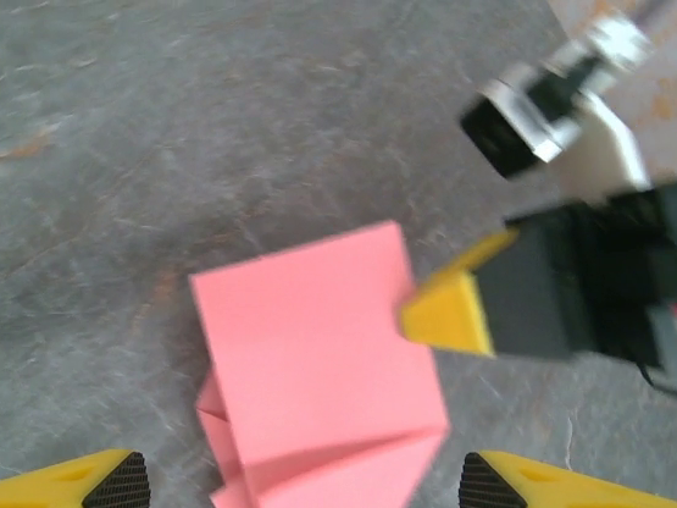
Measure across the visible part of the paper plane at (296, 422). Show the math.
Physical size ≈ 11.6 cm
Opposite edges: (210, 444), (439, 386)
Size in the image = √((439 − 210)² + (444 − 386)²) = 236 px
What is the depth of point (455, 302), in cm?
19.5
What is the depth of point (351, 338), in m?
0.215
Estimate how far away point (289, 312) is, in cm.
21.4
